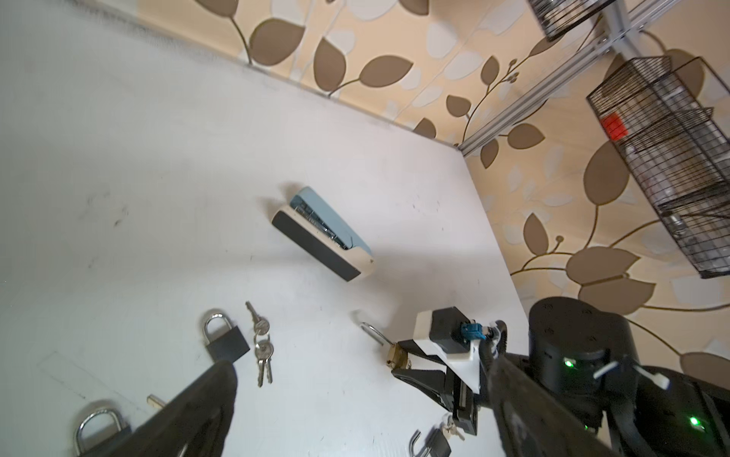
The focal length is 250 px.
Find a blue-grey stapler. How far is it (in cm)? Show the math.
Location: (305, 219)
Endpoints: (311, 255), (344, 221)
Span in the image = √((344 - 311)² + (255 - 221)²) = 47 px
Real span ≈ 6.4 cm
Distance = focal length × real span / span in the image = 250 × 6.4 / 47 = 34.0 cm
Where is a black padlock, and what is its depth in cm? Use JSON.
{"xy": [226, 348], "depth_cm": 25.4}
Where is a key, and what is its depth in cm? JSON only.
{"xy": [259, 321], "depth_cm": 28.8}
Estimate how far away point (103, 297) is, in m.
0.23
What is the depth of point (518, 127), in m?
0.76
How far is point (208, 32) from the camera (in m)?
0.40
